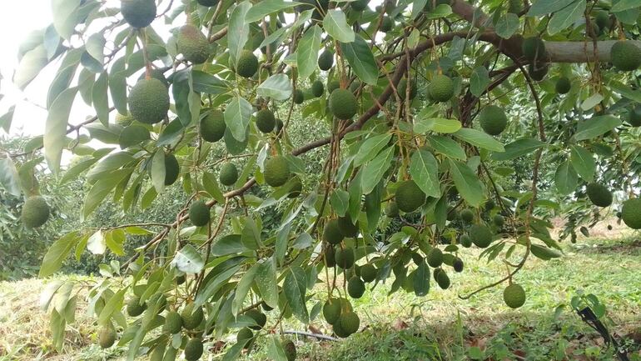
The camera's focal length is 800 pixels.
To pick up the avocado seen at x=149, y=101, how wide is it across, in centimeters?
7.6 cm.

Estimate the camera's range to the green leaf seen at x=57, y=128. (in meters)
1.490 m.

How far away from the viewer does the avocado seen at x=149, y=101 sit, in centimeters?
148.8 cm.

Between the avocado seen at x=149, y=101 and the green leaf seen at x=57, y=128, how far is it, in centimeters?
17.8 cm.

